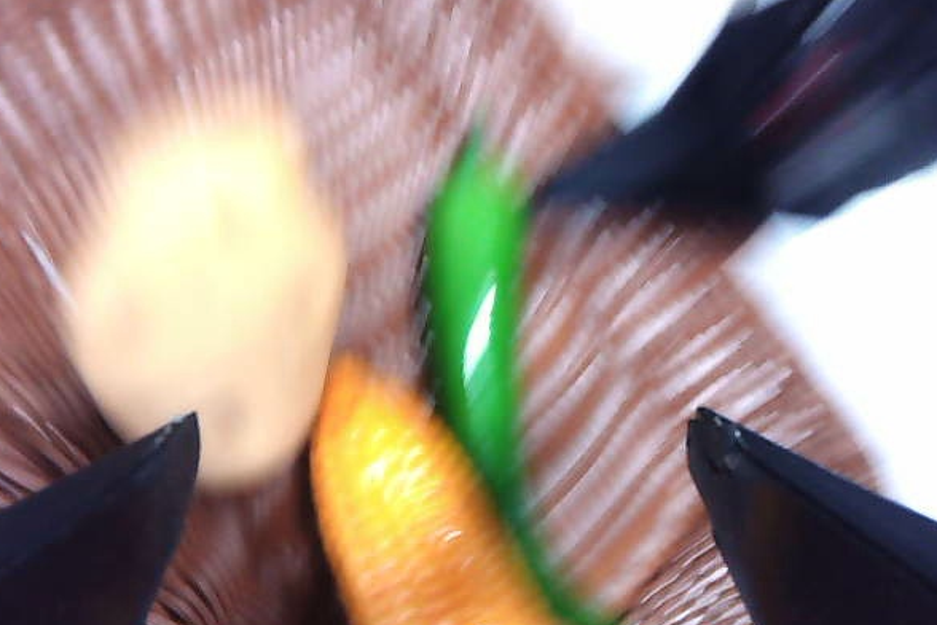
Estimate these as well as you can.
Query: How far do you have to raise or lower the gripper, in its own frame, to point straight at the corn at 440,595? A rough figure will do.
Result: Move 0.07 meters down.
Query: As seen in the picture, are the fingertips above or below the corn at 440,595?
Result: In the picture, the fingertips are above the corn at 440,595.
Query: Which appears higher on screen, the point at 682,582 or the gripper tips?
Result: In the camera image, the gripper tips appear higher than the point at 682,582.
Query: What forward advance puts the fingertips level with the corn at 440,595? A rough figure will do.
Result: Around 0.04 meters forward.
